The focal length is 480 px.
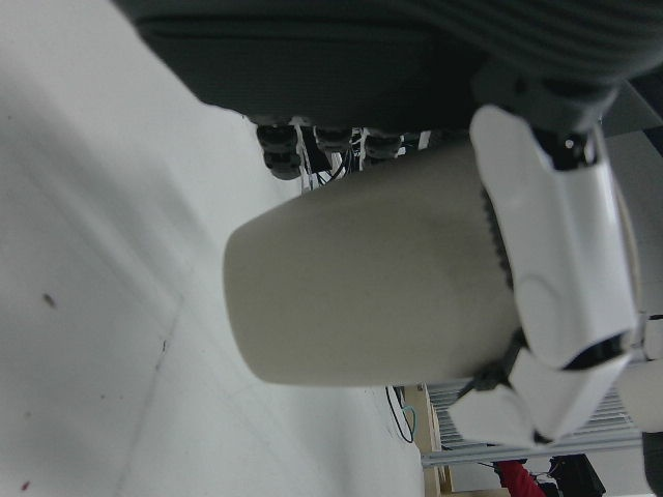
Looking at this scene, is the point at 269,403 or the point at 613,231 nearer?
the point at 613,231

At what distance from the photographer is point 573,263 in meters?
0.074

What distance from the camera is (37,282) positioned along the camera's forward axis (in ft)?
0.664

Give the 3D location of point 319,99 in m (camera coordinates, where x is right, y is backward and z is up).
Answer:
(-0.002, -0.087, 0.027)

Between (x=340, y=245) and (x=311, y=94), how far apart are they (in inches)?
1.62

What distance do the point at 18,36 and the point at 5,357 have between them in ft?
0.468

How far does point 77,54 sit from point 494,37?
25.8 cm

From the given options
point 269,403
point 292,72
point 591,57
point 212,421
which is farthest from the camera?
point 269,403

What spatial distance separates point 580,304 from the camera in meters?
0.075

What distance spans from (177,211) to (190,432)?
0.141 m

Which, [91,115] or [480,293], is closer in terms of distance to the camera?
[480,293]

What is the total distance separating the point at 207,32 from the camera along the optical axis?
7.4 centimetres

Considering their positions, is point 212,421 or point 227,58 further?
point 212,421

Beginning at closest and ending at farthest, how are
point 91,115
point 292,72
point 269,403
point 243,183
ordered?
point 292,72 → point 91,115 → point 269,403 → point 243,183

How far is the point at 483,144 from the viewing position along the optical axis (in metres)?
0.081

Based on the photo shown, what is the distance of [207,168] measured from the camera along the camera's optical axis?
0.378m

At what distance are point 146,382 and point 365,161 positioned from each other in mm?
173

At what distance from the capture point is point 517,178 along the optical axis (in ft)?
0.250

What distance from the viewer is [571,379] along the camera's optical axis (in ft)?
0.270

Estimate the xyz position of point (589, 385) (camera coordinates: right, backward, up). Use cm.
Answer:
(4.4, -8.2, -2.4)

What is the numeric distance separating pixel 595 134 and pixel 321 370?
0.085 m

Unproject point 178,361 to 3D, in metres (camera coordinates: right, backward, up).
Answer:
(-0.094, -0.293, -0.071)

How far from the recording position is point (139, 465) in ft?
0.797
